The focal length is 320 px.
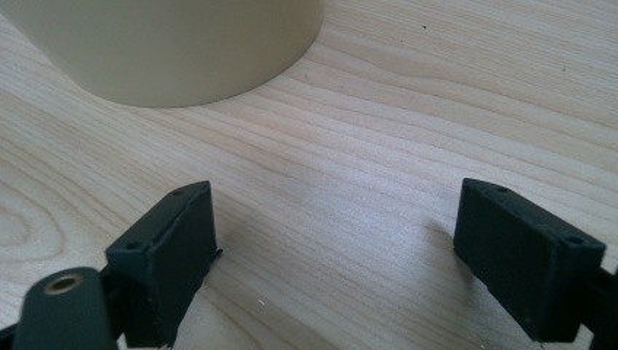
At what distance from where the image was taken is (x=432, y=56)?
0.478 feet

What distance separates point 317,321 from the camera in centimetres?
9.2

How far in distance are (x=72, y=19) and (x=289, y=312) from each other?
0.361 feet

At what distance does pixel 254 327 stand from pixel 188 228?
1.54 inches

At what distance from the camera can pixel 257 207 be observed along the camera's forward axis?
4.30 inches

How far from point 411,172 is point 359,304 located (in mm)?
50

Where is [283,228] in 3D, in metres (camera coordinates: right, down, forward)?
(-0.008, 0.018, 0.105)

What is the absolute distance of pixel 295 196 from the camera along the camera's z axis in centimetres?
11.1

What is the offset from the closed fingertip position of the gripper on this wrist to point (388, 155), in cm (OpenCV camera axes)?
(2.1, -1.4, 0.7)

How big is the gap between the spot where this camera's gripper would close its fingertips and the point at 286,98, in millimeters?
47

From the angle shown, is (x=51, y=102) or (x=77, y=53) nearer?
(x=77, y=53)

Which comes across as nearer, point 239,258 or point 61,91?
point 239,258

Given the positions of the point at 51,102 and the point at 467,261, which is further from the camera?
the point at 51,102

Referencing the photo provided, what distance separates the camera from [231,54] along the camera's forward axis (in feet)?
0.38

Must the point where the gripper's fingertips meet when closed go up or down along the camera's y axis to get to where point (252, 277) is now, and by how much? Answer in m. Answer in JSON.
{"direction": "down", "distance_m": 0.025}

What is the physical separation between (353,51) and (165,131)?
3.55 inches

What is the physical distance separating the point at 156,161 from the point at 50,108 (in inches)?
2.24

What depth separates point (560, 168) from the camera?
0.12 metres

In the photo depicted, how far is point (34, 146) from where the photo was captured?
0.12 metres

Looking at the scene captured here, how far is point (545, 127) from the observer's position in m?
0.13

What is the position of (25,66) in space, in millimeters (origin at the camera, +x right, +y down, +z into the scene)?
(-128, -49, 143)

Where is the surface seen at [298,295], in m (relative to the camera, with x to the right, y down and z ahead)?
(-0.003, 0.036, 0.095)

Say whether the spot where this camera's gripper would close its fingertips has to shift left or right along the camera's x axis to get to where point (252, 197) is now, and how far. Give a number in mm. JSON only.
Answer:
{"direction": "left", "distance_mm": 28}

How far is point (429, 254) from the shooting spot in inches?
3.98

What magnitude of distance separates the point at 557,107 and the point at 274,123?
0.12m
